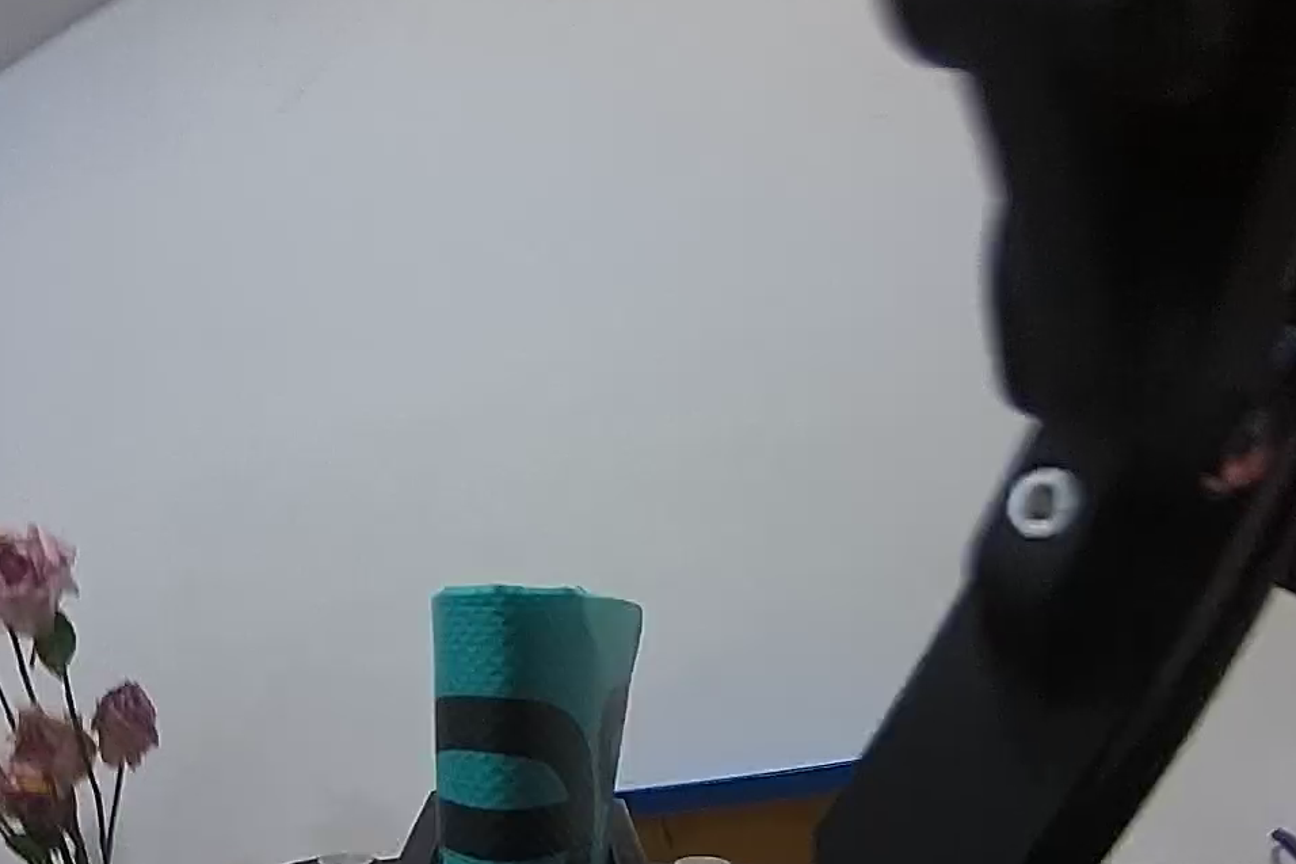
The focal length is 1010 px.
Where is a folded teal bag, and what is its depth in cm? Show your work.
Position in the image: (523, 842)
Opposite edges: (436, 843), (610, 844)
Apparent span = √((610 − 436)² + (844 − 843)²) = 174 px
Physical span ≈ 1.8 cm
Depth = focal length × physical span / apparent span = 1010 × 1.8 / 174 = 10.4 cm
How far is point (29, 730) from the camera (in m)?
0.81
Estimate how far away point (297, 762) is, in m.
0.96
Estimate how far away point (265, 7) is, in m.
1.30
